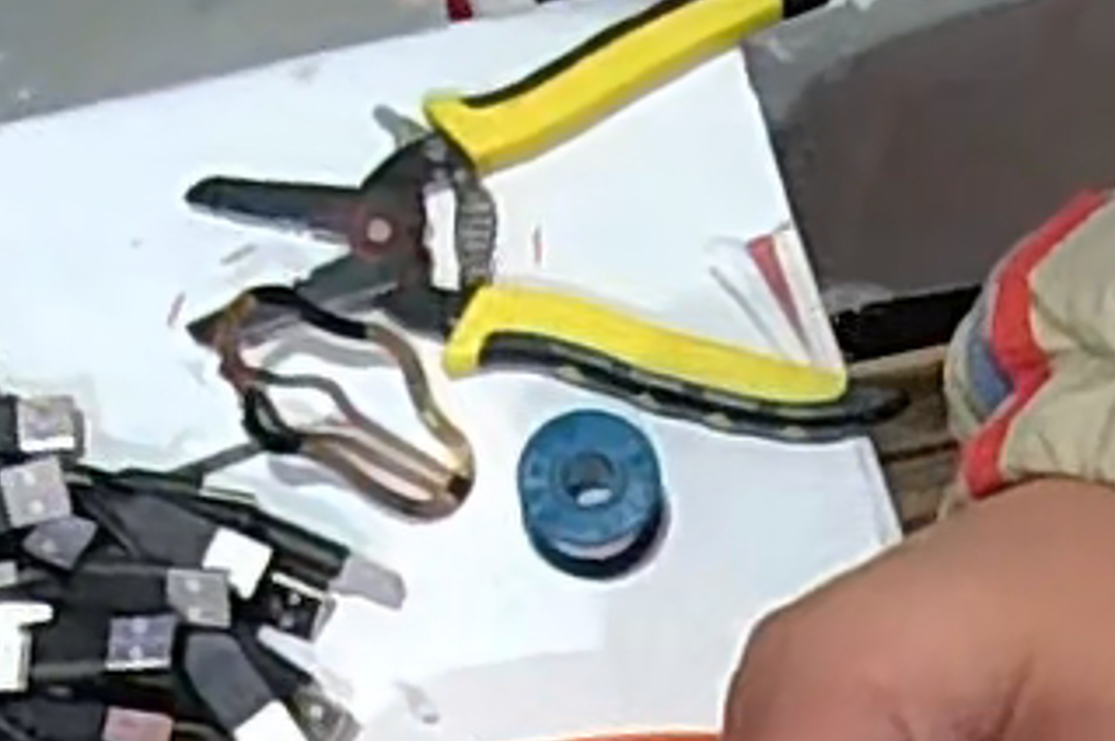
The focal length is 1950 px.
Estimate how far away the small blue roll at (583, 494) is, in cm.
42.6
